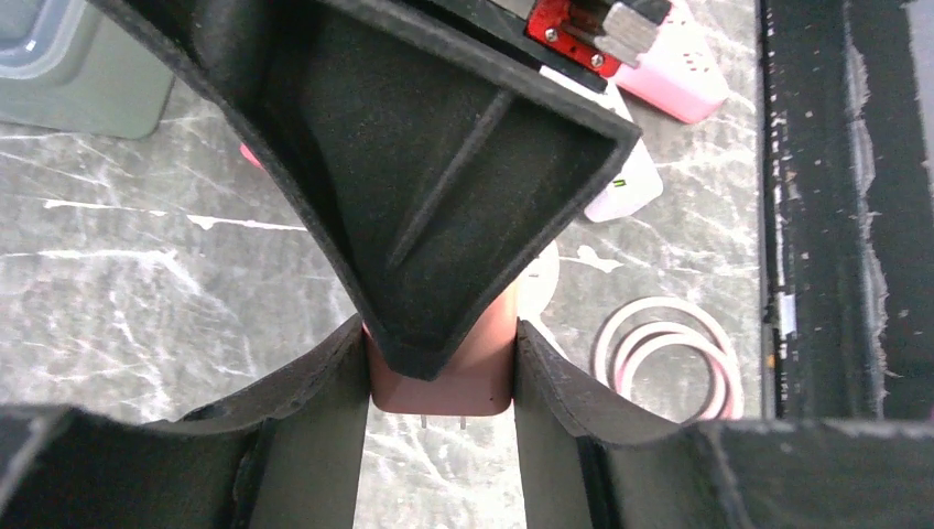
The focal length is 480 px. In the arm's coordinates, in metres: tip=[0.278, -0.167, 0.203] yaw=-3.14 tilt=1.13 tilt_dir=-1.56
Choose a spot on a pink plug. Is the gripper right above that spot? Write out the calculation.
Pink plug: at (675, 79)
Going straight down, the gripper lands at: (446, 323)
Gap right in the picture ≈ 0.152 m
Gap up in the picture ≈ 0.196 m
Picture right, in the arm's axes = (cos(yaw), sin(yaw)) = (cos(-3.14), sin(-3.14)) = (-1.000, -0.002)
Picture up, in the arm's axes = (-sin(yaw), cos(yaw)) = (0.002, -1.000)
Move = gap right · picture right + gap up · picture up = 0.152 · (-1.000, -0.002) + 0.196 · (0.002, -1.000) = (-0.152, -0.196) m
Target = tip + move = (0.278, -0.167) + (-0.152, -0.196) = (0.126, -0.363) m
Distance to move = √((-0.152)² + (-0.196)²) = 0.248 m
Lined up (within 0.02 m)? 0.248 ≥ 0.02, so no
